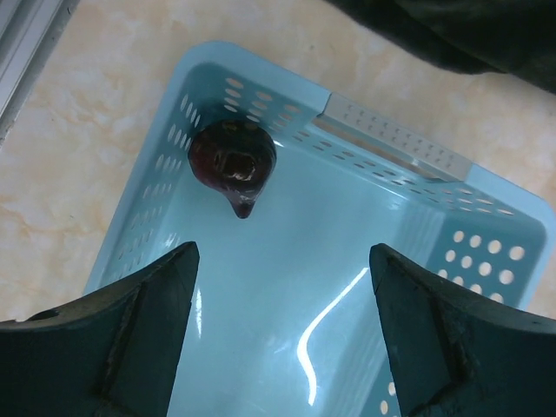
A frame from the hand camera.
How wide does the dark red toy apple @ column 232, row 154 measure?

about 4.5 cm

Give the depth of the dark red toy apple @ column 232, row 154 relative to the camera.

about 18.5 cm

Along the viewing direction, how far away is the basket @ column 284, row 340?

about 24.6 cm

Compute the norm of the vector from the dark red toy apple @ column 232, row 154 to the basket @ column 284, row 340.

about 14.3 cm

